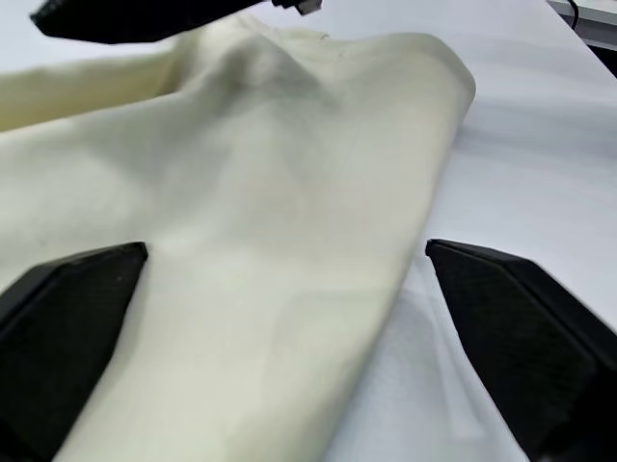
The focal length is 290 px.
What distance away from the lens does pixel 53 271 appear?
6.4 centimetres

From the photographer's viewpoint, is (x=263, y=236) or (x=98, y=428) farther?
(x=263, y=236)

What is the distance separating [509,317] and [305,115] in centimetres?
11.0

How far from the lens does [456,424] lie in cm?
8.4

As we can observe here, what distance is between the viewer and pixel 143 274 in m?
0.091

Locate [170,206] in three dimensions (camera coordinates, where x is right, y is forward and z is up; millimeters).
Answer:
(-47, 101, 13)

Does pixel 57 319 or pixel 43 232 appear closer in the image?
pixel 57 319

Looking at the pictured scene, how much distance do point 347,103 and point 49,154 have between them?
12.1 centimetres

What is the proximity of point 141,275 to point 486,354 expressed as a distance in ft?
0.322

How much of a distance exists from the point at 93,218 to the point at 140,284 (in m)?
0.029

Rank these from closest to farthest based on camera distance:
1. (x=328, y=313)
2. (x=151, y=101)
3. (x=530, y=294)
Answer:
(x=530, y=294) < (x=328, y=313) < (x=151, y=101)

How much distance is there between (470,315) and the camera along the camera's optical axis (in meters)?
0.076

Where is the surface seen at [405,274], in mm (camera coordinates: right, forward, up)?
(32, 94, -10)

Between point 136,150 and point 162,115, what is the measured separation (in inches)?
0.76

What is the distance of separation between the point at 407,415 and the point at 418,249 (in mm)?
52

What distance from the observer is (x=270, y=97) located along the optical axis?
5.41 inches

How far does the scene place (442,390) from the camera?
90 mm

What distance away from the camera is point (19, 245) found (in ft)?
0.296

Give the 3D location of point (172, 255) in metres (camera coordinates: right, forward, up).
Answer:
(-0.043, 0.093, -0.004)

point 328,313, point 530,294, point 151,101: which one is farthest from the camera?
point 151,101

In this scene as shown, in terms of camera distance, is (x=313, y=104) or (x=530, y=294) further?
(x=313, y=104)

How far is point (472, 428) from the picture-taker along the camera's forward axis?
0.275 ft

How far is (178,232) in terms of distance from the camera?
0.097 metres
